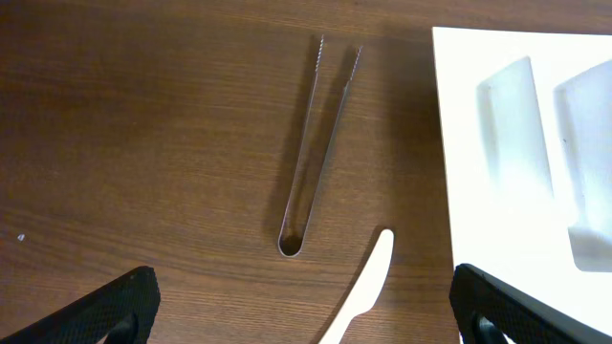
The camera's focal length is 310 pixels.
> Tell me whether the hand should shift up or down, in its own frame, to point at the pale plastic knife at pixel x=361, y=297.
down
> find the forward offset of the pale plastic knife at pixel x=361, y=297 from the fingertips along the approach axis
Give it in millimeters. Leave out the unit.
125
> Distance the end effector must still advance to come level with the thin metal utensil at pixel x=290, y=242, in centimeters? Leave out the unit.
15.6
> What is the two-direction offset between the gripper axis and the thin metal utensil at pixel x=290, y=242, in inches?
left by 0.6, then down by 4.3
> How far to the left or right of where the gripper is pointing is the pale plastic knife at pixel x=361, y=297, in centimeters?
right by 4.9
